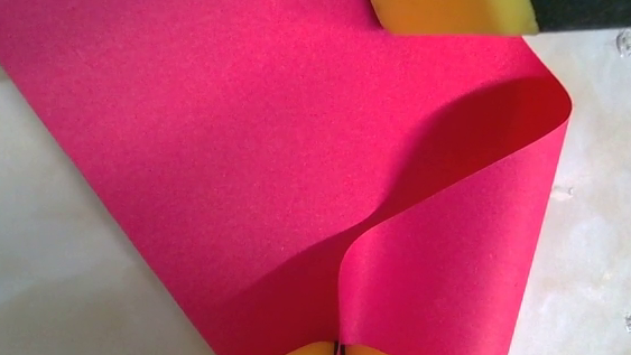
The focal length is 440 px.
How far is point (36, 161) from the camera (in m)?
0.076
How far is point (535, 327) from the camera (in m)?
0.115
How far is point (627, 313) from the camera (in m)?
0.125
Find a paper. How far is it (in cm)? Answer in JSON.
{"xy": [323, 176], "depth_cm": 9.2}
